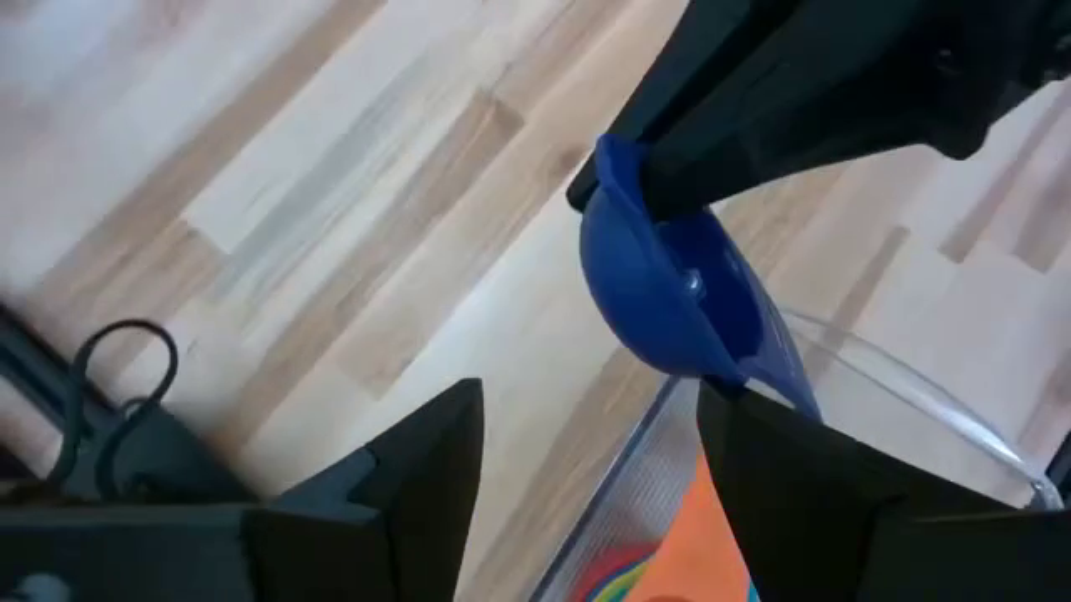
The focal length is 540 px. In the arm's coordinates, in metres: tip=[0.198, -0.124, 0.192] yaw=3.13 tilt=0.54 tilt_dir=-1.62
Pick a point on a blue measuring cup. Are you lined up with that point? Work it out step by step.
Blue measuring cup: at (673, 301)
Going straight down, the gripper lands at: (550, 409)
Error right in the image ≈ 0.014 m
Error up in the image ≈ 0.017 m
Image right, in the arm's axes = (cos(yaw), sin(yaw)) = (cos(3.13), sin(3.13)) = (-1.000, 0.012)
Image up, in the arm's axes = (-sin(yaw), cos(yaw)) = (-0.012, -1.000)
Move = error right × image right + error up × image up = 0.014 × (-1.000, 0.012) + 0.017 × (-0.012, -1.000) = (-0.014, -0.017) m
Goal = tip + move = (0.198, -0.124) + (-0.014, -0.017) = (0.184, -0.141) m
Distance to move = √((-0.014)² + (-0.017)²) = 0.022 m
Lined up (within 0.02 m)? 0.022 ≥ 0.02, so no
